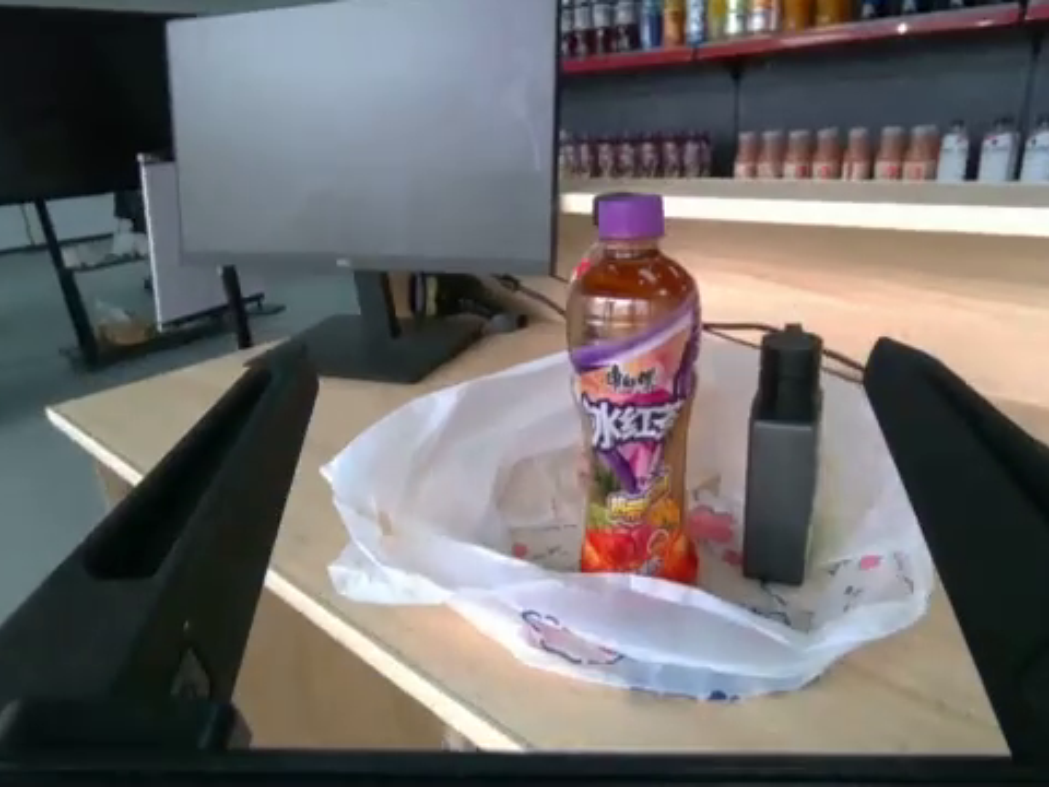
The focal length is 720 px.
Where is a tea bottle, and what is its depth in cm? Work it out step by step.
Position in the image: (637, 405)
Edge pixels: (633, 195), (633, 571)
Size in pixels = 571 - 195 = 376 px
Real size ≈ 19.0 cm
Distance from the camera = focal length * real size / size in pixels = 720 * 19.0 / 376 = 36.4 cm
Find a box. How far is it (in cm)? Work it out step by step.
Position in the image: (787, 457)
Edge pixels: (775, 582), (790, 324)
Size in pixels = sqrt((790 - 775)^2 + (582 - 324)^2) = 258 px
Real size ≈ 14.8 cm
Distance from the camera = focal length * real size / size in pixels = 720 * 14.8 / 258 = 41.3 cm
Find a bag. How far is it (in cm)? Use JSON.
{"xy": [481, 514], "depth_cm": 48.5}
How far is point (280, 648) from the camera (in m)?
0.990
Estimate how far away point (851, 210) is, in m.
0.525
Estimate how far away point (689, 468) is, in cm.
52.4
